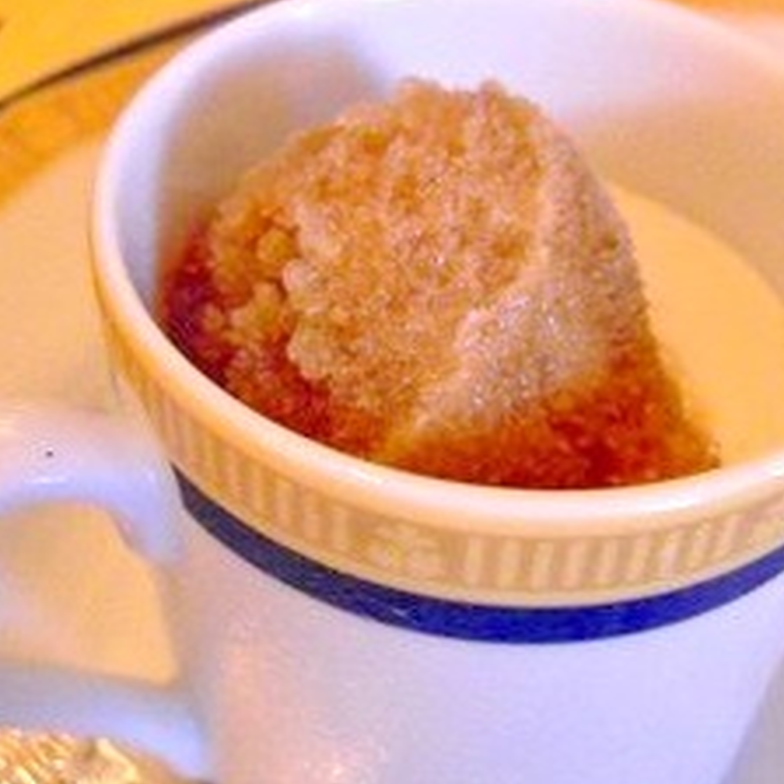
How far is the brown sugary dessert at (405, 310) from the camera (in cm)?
11.0
